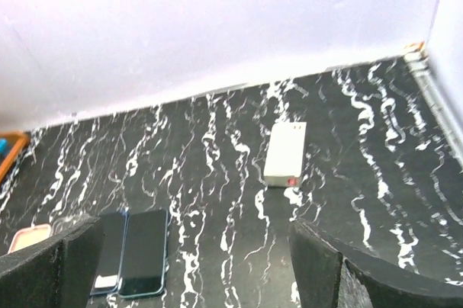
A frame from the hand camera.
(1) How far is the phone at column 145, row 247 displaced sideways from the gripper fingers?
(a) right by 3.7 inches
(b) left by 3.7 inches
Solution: (b) left by 3.7 inches
